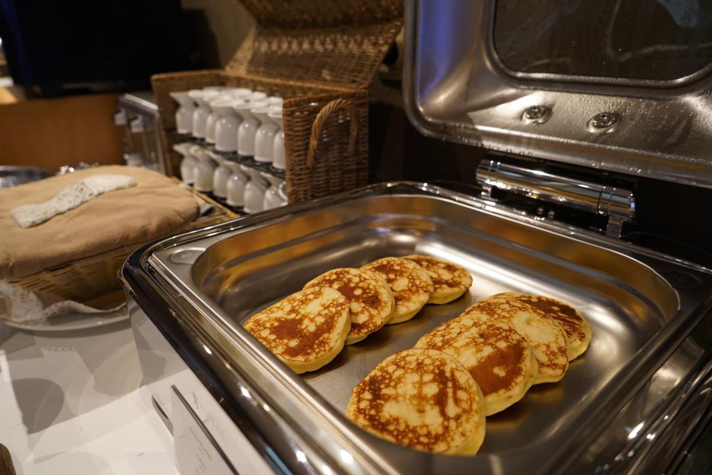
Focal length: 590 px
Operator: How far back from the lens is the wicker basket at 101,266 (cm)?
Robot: 70.7 centimeters
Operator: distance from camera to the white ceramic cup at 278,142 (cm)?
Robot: 84.2 centimeters
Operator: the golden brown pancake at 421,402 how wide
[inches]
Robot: 4.2 inches
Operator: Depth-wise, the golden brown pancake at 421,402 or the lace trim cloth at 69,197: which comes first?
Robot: the golden brown pancake
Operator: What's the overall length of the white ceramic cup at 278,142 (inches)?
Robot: 3.3 inches
